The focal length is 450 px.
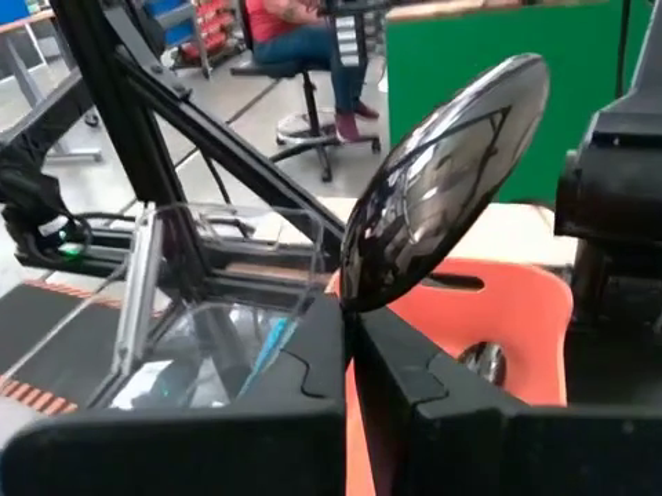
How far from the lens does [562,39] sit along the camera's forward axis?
1277 millimetres

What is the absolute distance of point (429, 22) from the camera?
1403 millimetres

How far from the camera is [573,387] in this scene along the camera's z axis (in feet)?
0.987

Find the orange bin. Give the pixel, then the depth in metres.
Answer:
(494, 324), 0.309 metres

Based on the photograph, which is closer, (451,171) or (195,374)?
(451,171)

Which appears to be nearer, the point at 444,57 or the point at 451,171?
the point at 451,171

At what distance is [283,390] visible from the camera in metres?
0.062

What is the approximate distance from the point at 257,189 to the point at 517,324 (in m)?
0.206

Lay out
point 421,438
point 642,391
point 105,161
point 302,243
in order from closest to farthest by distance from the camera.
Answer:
point 421,438, point 642,391, point 302,243, point 105,161

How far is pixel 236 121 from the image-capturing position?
3276 mm

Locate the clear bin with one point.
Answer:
[191,324]

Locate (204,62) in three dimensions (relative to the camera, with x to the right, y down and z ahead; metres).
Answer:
(-1.286, -1.886, 4.468)

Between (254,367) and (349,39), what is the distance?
61.39 inches

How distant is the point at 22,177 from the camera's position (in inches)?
19.59

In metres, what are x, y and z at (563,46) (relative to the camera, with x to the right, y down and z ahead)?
(0.643, -0.561, 1.283)

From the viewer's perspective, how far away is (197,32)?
439.8 centimetres

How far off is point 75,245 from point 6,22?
311.9cm

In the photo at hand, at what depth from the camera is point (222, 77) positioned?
14.363ft

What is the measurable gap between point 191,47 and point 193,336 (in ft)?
16.014
